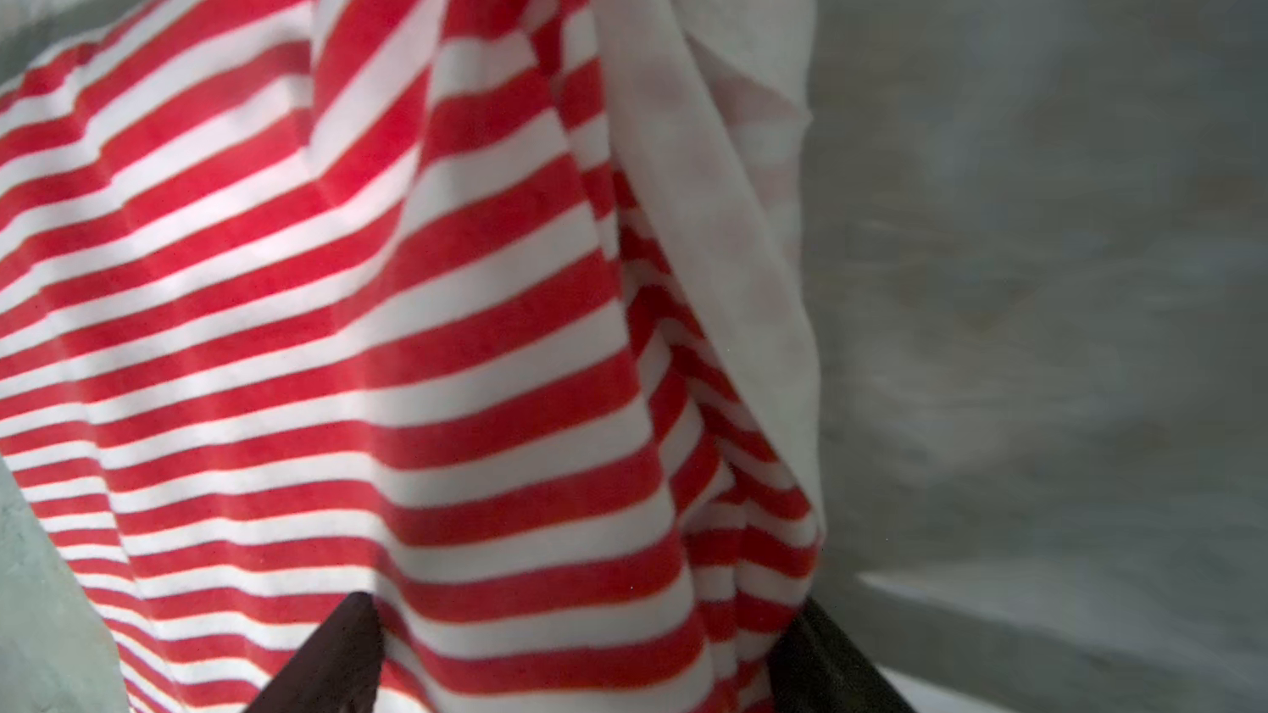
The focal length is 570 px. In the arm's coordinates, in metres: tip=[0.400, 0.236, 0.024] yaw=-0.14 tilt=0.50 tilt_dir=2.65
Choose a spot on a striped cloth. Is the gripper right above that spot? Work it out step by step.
Striped cloth: at (323, 328)
Spot straight below the gripper: (559, 624)
Offset right in the image ≈ -0.043 m
Offset up in the image ≈ 0.042 m
Image right, in the arm's axes = (cos(yaw), sin(yaw)) = (cos(-0.14), sin(-0.14)) = (0.990, -0.140)
Image up, in the arm's axes = (-sin(yaw), cos(yaw)) = (0.140, 0.990)
Move = offset right × image right + offset up × image up = -0.043 × (0.990, -0.140) + 0.042 × (0.140, 0.990) = (-0.037, 0.048) m
Goal = tip + move = (0.400, 0.236) + (-0.037, 0.048) = (0.363, 0.284) m
Length of the move = √((-0.037)² + 0.048²) = 0.061 m
Lined up (within 0.02 m)? 0.061 ≥ 0.02, so no
